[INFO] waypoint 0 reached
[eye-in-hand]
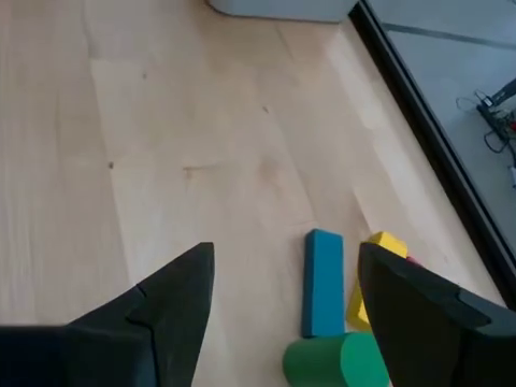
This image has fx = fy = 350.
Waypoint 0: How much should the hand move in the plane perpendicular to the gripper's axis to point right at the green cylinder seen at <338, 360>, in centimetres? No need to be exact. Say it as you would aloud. Right by three centimetres / down by seven centimetres.
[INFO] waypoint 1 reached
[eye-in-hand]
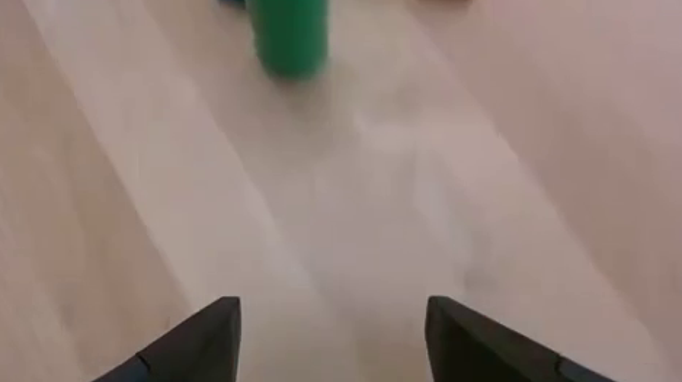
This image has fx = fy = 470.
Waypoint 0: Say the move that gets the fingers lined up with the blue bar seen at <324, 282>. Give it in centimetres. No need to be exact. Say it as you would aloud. Right by three centimetres / down by eight centimetres.
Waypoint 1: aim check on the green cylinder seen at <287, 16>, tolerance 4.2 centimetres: No.
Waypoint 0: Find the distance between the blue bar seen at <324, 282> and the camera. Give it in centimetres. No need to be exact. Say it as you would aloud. Twenty-three centimetres.
